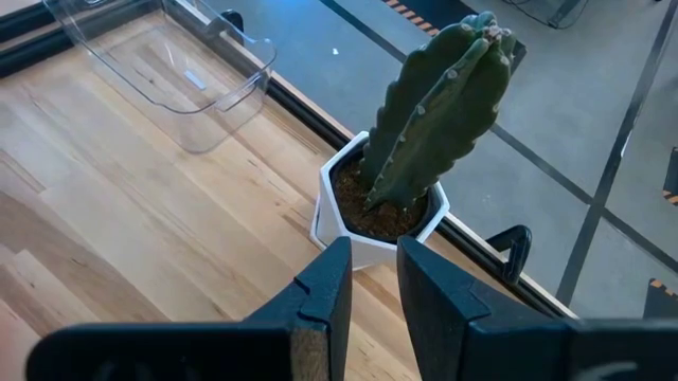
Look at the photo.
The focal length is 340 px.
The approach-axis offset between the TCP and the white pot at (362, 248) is 21.7 cm.
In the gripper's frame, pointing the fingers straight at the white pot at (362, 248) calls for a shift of 0.7 cm right and 12.4 cm down.
